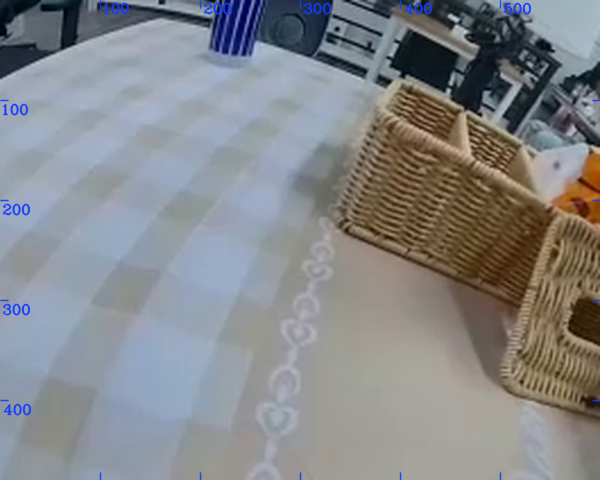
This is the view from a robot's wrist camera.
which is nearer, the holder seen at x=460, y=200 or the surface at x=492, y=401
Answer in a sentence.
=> Looking at the holder seen at x=460, y=200 and the surface at x=492, y=401, what sits nearer the lens is the surface at x=492, y=401.
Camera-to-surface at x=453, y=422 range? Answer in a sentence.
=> The distance between the lens and the surface at x=453, y=422 is 0.155 metres.
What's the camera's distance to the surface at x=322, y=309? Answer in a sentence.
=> The surface at x=322, y=309 appears at a camera distance of 0.204 metres.
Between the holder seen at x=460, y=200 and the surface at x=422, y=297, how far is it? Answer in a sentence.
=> The Euclidean distance from the surface at x=422, y=297 to the holder seen at x=460, y=200 measures 0.073 metres.
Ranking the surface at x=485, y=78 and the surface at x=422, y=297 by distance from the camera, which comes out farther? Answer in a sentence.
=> In this photo, of the surface at x=485, y=78 and the surface at x=422, y=297, the more distant one is the surface at x=485, y=78.
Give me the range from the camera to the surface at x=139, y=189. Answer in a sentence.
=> Seen from the camera, the surface at x=139, y=189 lies at a depth of 0.256 metres.
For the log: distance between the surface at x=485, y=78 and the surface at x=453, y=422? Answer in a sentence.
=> The 3D distance between the surface at x=485, y=78 and the surface at x=453, y=422 comes to 0.442 metres.
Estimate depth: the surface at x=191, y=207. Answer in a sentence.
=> The picture puts the surface at x=191, y=207 at a depth of 0.251 metres.
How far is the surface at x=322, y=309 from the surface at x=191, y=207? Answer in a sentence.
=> The surface at x=322, y=309 and the surface at x=191, y=207 are 0.116 metres apart.
